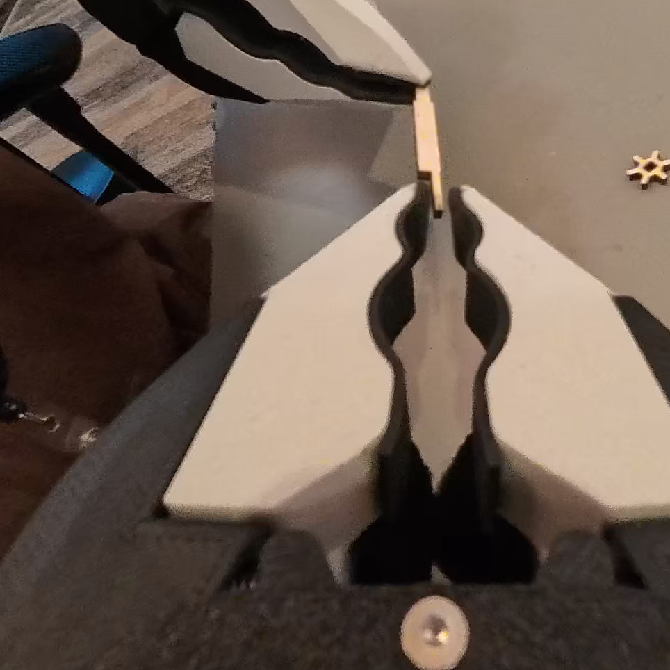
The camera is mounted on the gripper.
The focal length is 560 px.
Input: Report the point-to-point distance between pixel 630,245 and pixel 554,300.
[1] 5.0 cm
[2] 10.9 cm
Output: 2
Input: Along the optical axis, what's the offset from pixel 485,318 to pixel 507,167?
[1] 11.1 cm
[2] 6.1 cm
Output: 1
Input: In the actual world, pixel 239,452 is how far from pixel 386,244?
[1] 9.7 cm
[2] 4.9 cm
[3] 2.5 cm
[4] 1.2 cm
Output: 2
